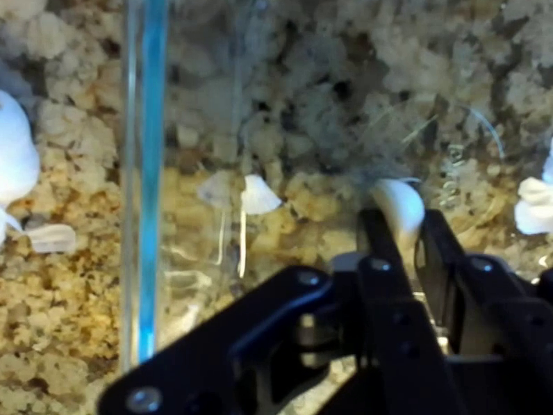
(1) Can you tell how far the spot at pixel column 76, row 73 is from the camera? Reply in plain English.
Solution: From where the picture was taken, the spot at pixel column 76, row 73 is about 6.5 in away.
(2) Checking: how far is the spot at pixel column 192, row 86 from my camera right now? Reply in plain English.
Solution: The spot at pixel column 192, row 86 is at a depth of 6.5 in.
(3) dist the spot at pixel column 89, row 7 to the spot at pixel column 243, row 311? Reply in plain English.
Solution: Going straight from the spot at pixel column 89, row 7 to the spot at pixel column 243, row 311 covers 4.3 in.
